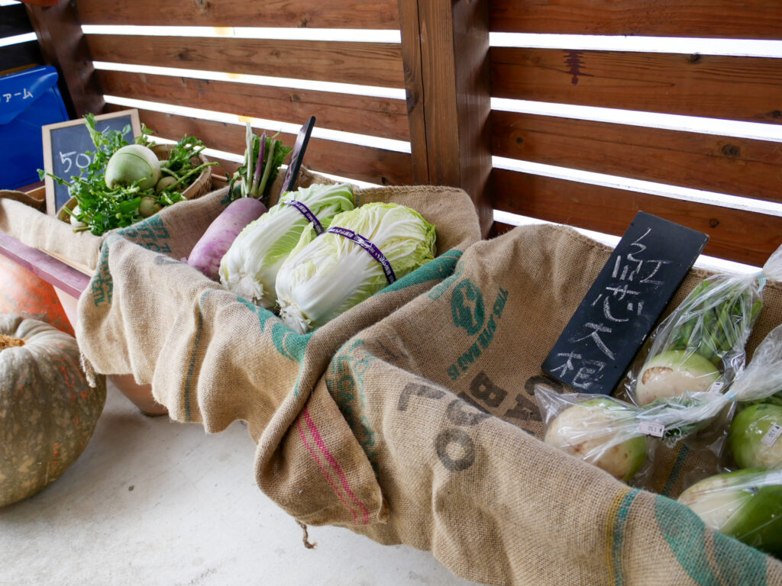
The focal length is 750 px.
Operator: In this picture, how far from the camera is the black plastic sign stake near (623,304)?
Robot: 43.9 inches.
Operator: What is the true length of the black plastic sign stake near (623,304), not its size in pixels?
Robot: 11.3 inches.
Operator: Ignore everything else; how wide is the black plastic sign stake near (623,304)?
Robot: 4.3 inches.
